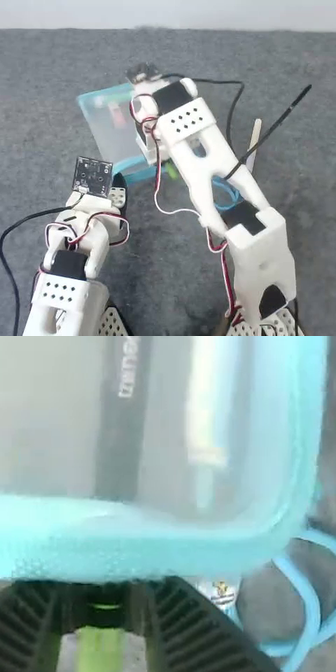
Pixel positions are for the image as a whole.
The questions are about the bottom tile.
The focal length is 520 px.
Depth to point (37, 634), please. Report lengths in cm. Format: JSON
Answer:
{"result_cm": 9.8}
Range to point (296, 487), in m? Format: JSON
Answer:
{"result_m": 0.137}
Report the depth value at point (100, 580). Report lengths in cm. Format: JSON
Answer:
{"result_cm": 11.9}
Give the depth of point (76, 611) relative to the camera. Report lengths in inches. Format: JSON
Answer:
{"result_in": 4.6}
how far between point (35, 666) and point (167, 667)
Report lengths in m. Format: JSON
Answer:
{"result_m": 0.024}
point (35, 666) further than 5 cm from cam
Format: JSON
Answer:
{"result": true}
